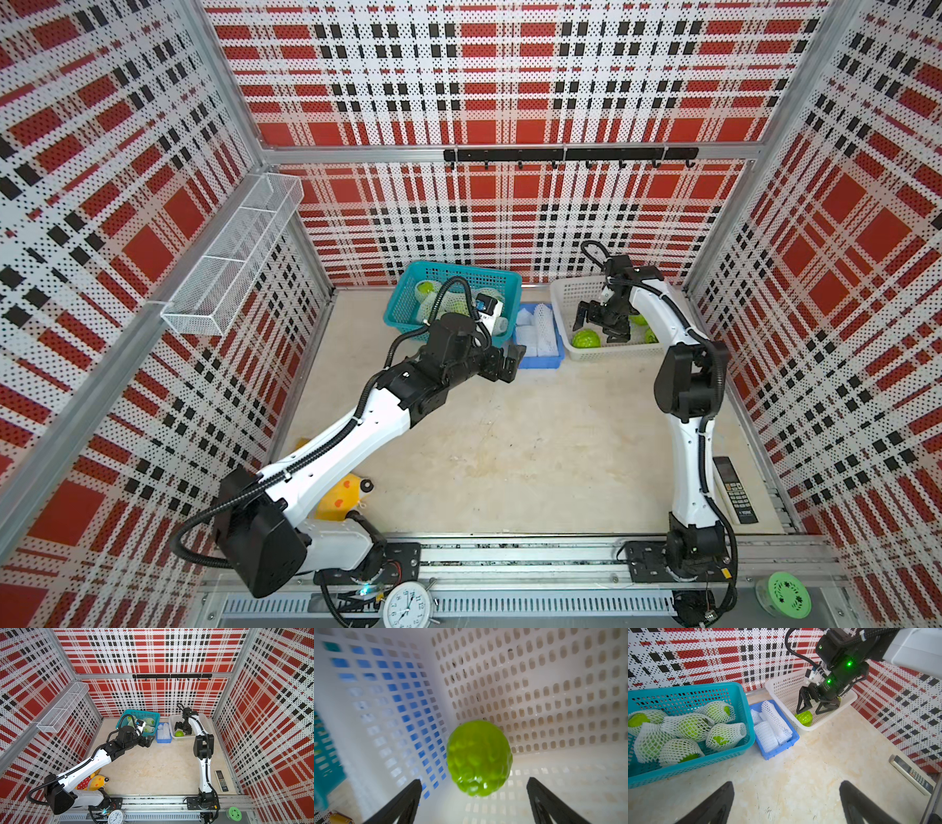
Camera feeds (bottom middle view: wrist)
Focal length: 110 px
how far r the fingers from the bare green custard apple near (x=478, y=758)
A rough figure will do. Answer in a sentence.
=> The gap from the gripper tips to the bare green custard apple near (x=478, y=758) is around 1 in.
